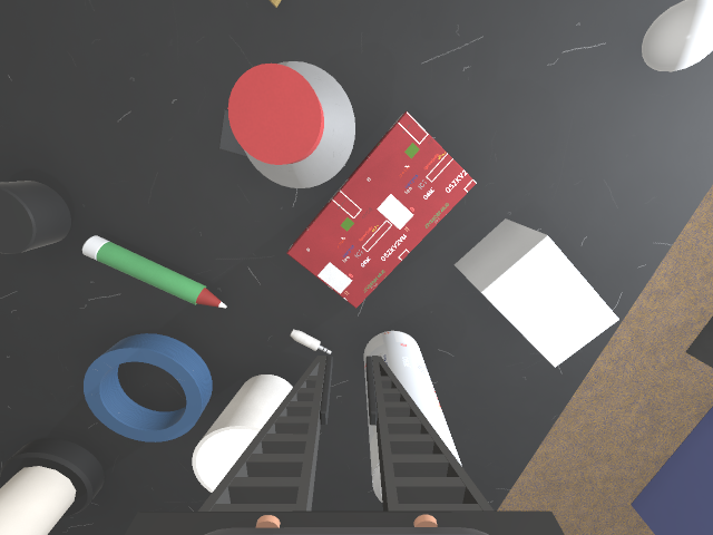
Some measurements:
The 3D distance between the cup at [237, 416] and the marker at [149, 272] comes to 5 inches.
From where the picture was taken, the cup at [237, 416] is about 10 inches away.
Between the block at [537, 290] and the ball at [680, 36], the distance is 7 inches.
Out of the plug at [308, 341] and the block at [537, 290], closest to the camera is the block.
Straight-line distance, the bottle at [292, 123] to the spot at [224, 251]: 8 inches.
Comparing the box at [381, 211] with the spot at [222, 386], the object at greater depth is the spot at [222, 386].
Measured from the camera, the bottle at [292, 123] is 4 inches away.
The estimated depth of the ball at [680, 36] from the camera is 8 inches.
